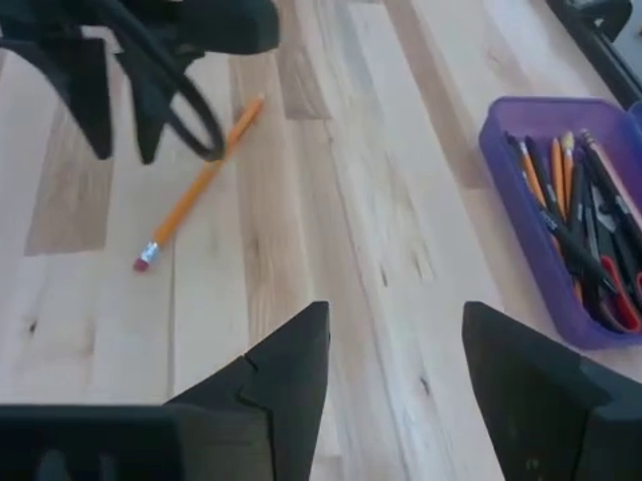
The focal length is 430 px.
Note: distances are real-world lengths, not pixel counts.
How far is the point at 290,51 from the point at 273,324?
0.279 meters

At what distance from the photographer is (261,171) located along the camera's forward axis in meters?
0.341

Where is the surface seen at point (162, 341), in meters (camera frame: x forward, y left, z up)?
(0.264, 0.093, -0.060)

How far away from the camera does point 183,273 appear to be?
29.0 cm

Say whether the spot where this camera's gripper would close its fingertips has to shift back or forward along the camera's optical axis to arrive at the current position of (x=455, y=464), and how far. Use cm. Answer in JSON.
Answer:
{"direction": "forward", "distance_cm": 13.2}

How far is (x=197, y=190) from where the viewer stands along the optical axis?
32.4cm

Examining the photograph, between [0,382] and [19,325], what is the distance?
0.107 feet

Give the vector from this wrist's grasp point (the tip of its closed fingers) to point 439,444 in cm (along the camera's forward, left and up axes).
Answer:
(13.7, -4.9, -9.9)

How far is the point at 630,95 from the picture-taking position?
43.0 cm

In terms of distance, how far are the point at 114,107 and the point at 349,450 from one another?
0.314m

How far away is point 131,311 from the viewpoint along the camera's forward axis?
0.273 meters

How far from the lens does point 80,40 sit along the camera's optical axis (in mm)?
264

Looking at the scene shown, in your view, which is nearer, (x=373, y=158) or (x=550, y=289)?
(x=550, y=289)

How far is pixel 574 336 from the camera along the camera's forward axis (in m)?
0.273

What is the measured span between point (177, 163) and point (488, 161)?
25.2 cm

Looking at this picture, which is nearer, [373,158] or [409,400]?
[409,400]

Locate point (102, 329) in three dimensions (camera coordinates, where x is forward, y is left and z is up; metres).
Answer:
(0.265, 0.128, -0.052)

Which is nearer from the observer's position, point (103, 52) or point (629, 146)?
point (103, 52)

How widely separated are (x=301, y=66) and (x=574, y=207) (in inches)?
10.73

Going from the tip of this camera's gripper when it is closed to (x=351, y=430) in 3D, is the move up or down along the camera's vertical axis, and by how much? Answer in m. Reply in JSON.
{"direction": "down", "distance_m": 0.089}

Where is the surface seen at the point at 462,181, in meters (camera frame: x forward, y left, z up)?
(0.356, -0.119, 0.050)

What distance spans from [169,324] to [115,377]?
0.130 ft

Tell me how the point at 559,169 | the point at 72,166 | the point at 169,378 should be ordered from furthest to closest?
the point at 559,169, the point at 72,166, the point at 169,378

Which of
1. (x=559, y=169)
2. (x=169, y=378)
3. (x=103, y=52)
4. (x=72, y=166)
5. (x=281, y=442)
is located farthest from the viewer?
(x=559, y=169)

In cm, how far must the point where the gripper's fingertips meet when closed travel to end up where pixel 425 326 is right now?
18.7

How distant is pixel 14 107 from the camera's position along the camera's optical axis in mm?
352

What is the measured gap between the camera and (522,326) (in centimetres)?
8.6
